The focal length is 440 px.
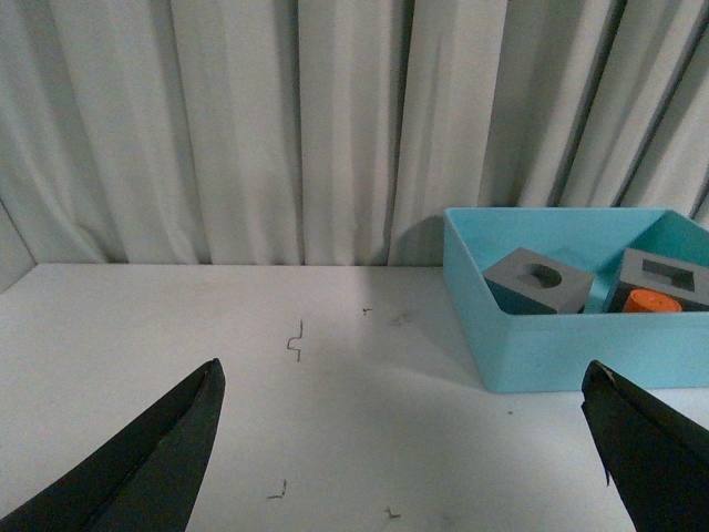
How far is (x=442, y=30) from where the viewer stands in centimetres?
45.5

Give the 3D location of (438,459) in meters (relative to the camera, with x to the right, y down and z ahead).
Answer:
(0.072, 0.160, 0.377)

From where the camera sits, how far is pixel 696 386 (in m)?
0.45

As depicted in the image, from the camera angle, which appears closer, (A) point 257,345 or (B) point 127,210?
(A) point 257,345

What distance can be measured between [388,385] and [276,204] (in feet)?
0.91

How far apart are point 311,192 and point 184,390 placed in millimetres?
497

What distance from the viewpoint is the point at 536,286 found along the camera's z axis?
46.3 cm

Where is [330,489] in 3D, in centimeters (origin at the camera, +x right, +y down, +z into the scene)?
(-1.9, 17.3, 35.2)

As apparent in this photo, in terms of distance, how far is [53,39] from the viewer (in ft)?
1.57

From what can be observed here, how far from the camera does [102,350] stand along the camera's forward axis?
19.22 inches

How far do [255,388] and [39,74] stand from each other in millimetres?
429

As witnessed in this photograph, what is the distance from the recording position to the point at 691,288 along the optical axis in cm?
46.1

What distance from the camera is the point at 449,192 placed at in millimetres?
575

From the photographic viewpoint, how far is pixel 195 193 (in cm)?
57.9

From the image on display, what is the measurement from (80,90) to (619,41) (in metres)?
0.60

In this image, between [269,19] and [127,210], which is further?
[127,210]
